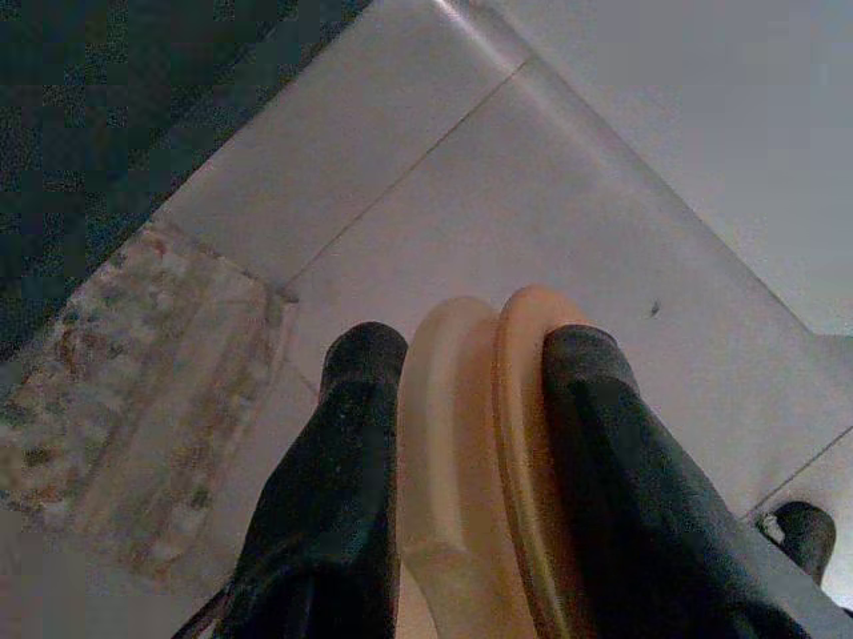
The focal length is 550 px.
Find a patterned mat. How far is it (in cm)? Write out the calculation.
Pixel: (128, 400)
Edges: (70, 532), (193, 247)
Span in the image = sqrt((193 - 70)^2 + (532 - 247)^2) = 310 px
True span ≈ 34.4 cm
Distance from the camera = focal length * true span / span in the image = 550 * 34.4 / 310 = 61.0 cm
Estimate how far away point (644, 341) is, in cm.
61.1
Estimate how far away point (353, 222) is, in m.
0.649
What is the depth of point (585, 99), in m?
0.624
